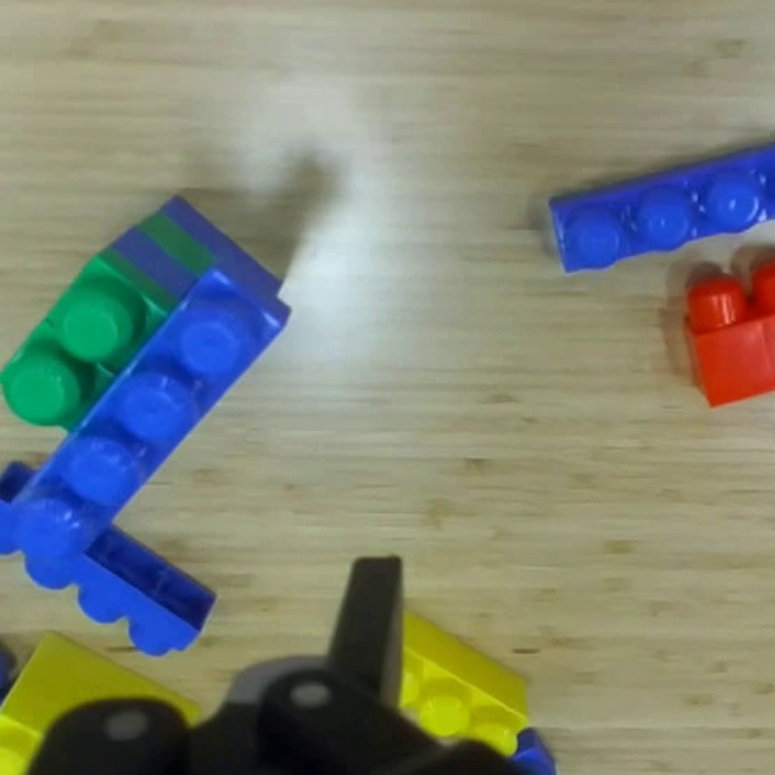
If this image were projected onto a see-through screen, is the low yellow block at (72, 677) on the left or right for viewers on the projector's side? Return JSON. -> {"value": "left"}
Would the test x > width / 2 evaluate to true for the green block at (115, 307)? Return JSON. -> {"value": "no"}
If you swept your gaze across the photo from one side edge to the other, which edge, right or left, should you start from to reach the long blue four-stud plastic brick at (128, 582) as early as possible? Return JSON. -> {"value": "left"}
